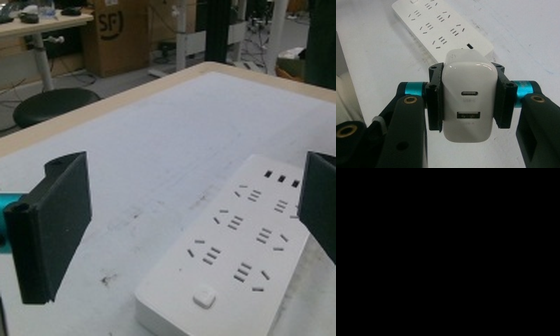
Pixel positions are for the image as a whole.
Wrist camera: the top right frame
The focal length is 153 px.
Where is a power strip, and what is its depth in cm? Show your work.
Pixel: (441, 26)
Opposite edges: (427, 49), (460, 15)
Apparent span = √((460 - 427)² + (49 - 15)²) = 47 px
True span ≈ 8.7 cm
Depth = focal length · true span / apparent span = 153 · 8.7 / 47 = 28.3 cm
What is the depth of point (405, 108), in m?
0.068
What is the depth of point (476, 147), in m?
0.220
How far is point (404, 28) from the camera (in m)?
0.320
